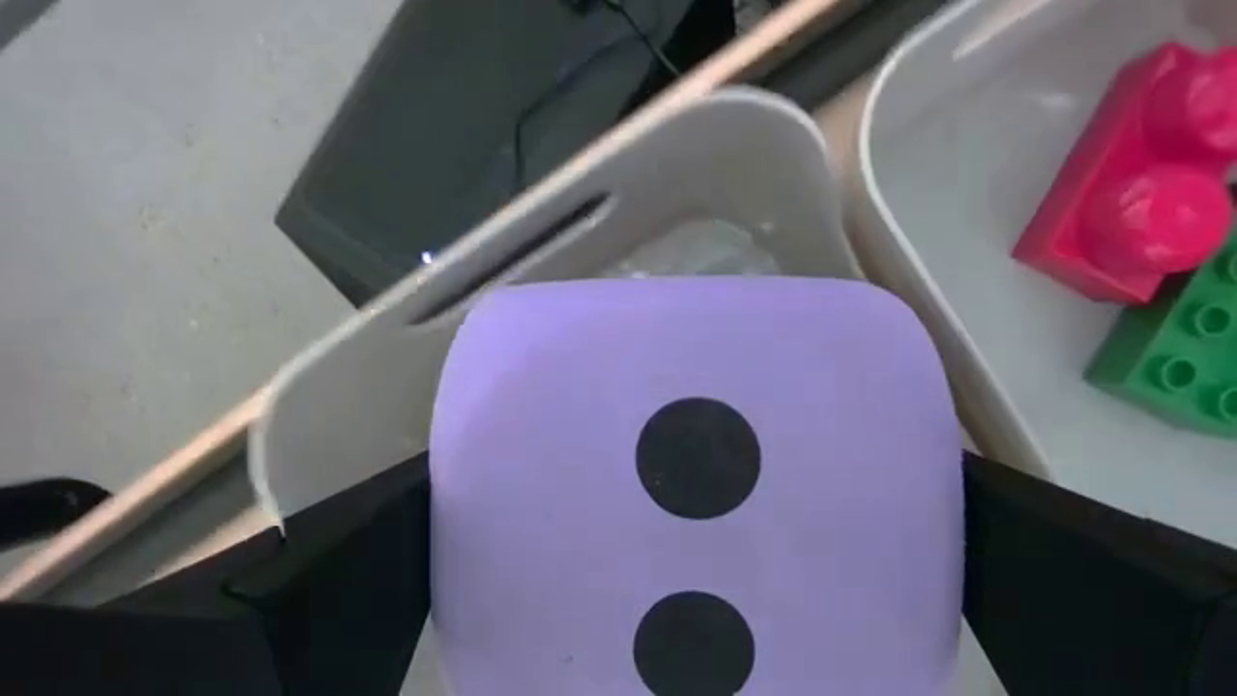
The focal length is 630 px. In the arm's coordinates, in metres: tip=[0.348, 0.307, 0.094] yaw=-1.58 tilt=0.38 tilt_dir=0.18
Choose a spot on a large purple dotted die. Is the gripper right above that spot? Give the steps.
Large purple dotted die: pixel (698, 482)
Going straight down, the gripper lands at: (681, 463)
Error right in the image ≈ 0.003 m
Error up in the image ≈ 0.001 m
Image right, in the arm's axes = (cos(yaw), sin(yaw)) = (cos(-1.58), sin(-1.58)) = (-0.009, -1.000)
Image up, in the arm's axes = (-sin(yaw), cos(yaw)) = (1.000, -0.009)
Move = error right × image right + error up × image up = 0.003 × (-0.009, -1.000) + 0.001 × (1.000, -0.009) = (0.001, -0.003) m
Goal = tip + move = (0.348, 0.307) + (0.001, -0.003) = (0.349, 0.304) m
Length of the move = √(0.001² + (-0.003)²) = 0.003 m
Lined up (within 0.02 m)? 0.003 < 0.02, so yes
